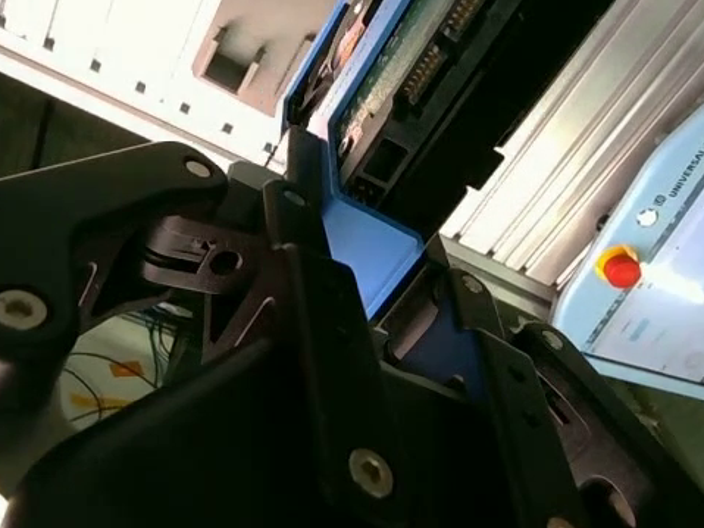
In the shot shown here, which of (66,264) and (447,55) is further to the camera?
(447,55)

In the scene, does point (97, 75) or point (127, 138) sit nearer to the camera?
point (97, 75)

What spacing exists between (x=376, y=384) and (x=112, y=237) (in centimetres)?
4.6

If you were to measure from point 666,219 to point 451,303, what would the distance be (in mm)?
473

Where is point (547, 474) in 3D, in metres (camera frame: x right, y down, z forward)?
(0.027, 0.029, 0.084)

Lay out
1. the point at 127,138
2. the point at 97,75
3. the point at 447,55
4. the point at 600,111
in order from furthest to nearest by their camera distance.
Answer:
the point at 127,138, the point at 600,111, the point at 97,75, the point at 447,55

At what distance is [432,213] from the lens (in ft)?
0.442

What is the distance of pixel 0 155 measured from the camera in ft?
4.409

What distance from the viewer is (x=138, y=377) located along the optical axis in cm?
155.4

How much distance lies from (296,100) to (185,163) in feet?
0.412

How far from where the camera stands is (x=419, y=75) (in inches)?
4.81

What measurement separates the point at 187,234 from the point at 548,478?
2.72 inches

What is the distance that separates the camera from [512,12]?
0.368ft

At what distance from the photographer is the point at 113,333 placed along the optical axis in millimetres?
1471

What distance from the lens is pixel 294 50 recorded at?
0.452 meters

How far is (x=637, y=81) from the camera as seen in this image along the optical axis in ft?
1.596

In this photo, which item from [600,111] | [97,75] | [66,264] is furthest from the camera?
[600,111]

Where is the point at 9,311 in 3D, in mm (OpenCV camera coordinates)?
(-40, 5, 64)

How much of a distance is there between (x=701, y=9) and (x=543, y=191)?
0.183 meters

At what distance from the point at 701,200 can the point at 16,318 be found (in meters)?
0.566

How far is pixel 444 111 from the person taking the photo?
0.123 meters

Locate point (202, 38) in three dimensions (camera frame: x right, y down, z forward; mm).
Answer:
(-121, -181, 451)

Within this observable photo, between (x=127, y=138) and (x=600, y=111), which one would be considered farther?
(x=127, y=138)
